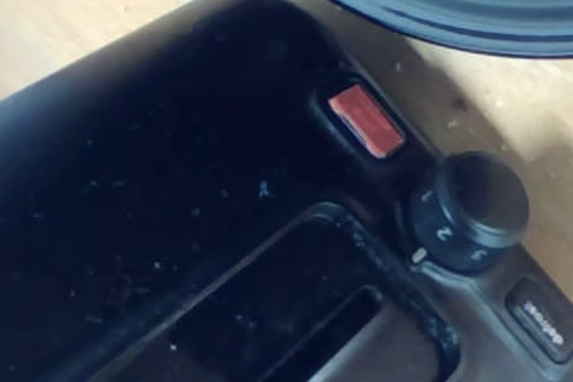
Question: Width across the black knob near (468, 212), please. I need it in centimetres.
Answer: 3.3

